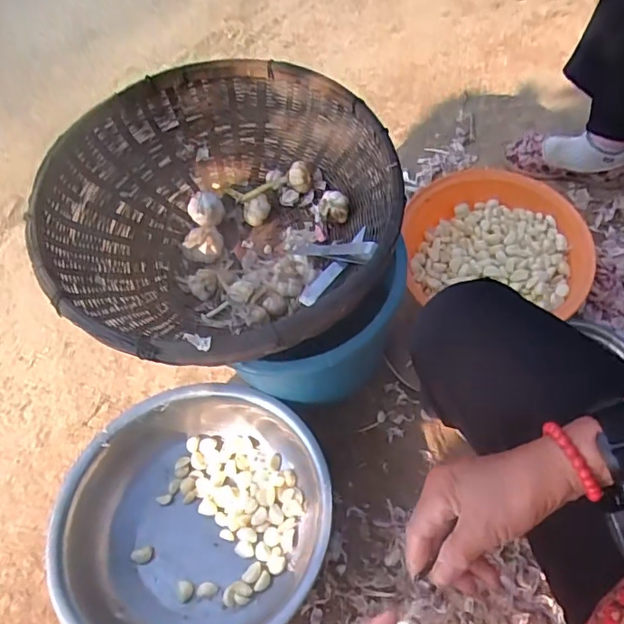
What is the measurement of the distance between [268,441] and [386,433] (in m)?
0.185

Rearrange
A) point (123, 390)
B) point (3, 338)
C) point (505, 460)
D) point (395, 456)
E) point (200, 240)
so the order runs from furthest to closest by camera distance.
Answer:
point (3, 338) > point (123, 390) > point (395, 456) > point (200, 240) > point (505, 460)

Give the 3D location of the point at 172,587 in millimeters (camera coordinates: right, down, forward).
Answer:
(-190, 377, 721)

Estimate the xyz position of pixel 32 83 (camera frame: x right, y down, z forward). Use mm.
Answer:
(-729, -597, 1429)

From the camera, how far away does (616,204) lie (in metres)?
0.919

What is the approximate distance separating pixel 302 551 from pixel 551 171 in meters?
0.766

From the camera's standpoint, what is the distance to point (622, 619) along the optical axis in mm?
294

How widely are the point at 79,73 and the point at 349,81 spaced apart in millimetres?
737

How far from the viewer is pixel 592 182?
0.930m

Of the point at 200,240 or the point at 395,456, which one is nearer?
the point at 200,240

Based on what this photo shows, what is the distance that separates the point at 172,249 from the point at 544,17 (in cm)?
85.9

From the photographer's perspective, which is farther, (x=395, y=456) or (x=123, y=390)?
(x=123, y=390)

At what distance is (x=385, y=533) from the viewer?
2.423 feet

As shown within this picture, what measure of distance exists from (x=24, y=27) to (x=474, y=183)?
1440mm

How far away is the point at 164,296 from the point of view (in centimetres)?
66.9

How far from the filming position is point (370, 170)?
2.204ft

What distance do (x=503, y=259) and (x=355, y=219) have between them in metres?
0.311

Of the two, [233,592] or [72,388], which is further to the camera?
[72,388]

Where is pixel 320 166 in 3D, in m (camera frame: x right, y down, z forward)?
(0.012, -0.197, 0.719)

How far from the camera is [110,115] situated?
68.5 centimetres

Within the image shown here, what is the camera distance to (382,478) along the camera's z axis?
0.782 meters

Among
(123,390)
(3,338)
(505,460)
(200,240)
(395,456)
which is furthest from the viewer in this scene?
(3,338)

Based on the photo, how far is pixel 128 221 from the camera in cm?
70.4
